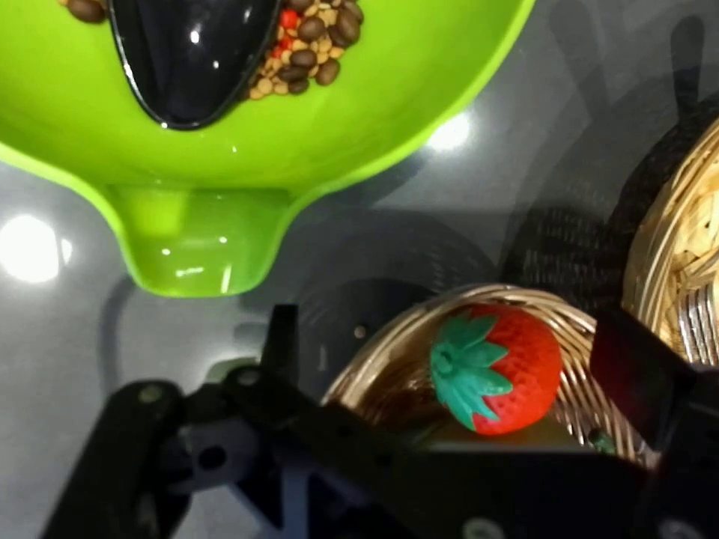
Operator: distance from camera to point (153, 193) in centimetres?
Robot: 14.7 centimetres.
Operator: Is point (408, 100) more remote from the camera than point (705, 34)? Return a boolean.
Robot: False
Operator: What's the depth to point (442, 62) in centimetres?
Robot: 16.7 centimetres.
